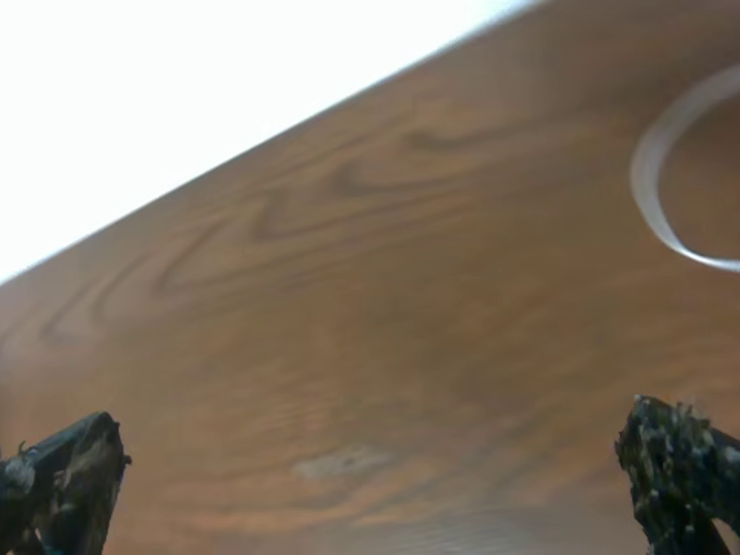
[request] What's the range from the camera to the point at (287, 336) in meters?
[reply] About 0.432 metres
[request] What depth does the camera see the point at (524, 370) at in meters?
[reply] About 0.335 metres
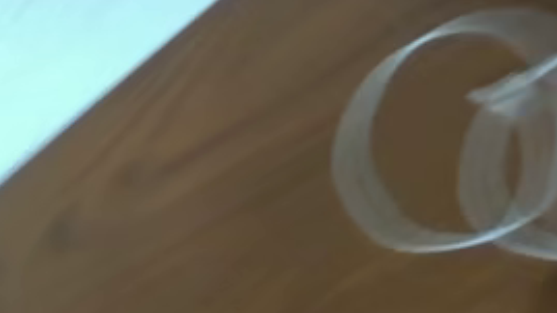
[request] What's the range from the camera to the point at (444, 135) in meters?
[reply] About 0.400 metres
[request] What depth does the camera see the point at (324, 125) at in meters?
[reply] About 0.435 metres
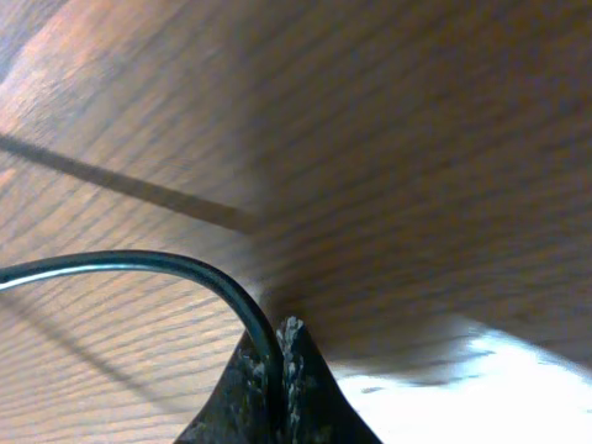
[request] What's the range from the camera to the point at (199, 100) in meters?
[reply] About 0.082 metres
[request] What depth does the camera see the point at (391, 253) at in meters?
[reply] About 0.080 metres
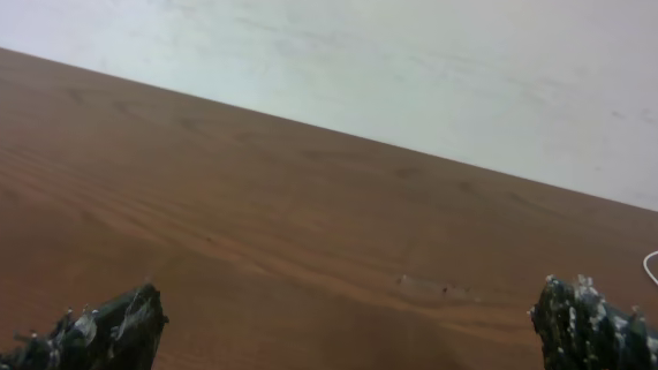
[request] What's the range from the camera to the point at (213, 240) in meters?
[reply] About 0.360 metres
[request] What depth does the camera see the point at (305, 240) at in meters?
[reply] About 0.378 metres
